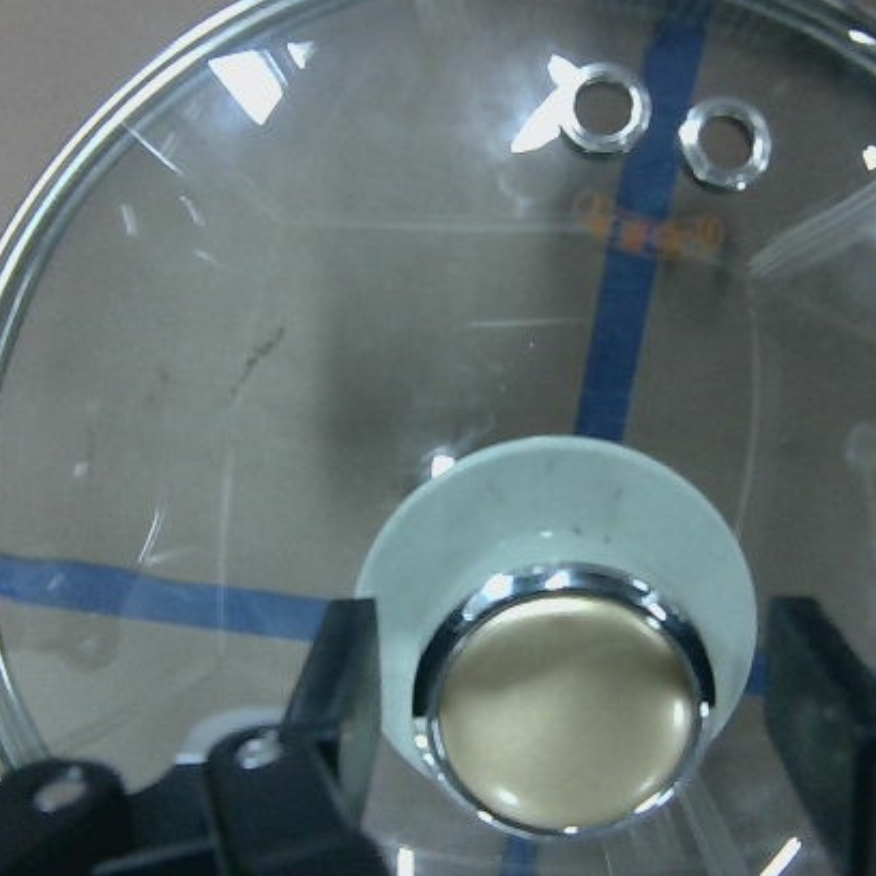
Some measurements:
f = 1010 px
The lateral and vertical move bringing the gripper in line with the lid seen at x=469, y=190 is 1.9 centimetres left and 7.2 centimetres up.
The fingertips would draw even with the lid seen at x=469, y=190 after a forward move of 5.0 centimetres.
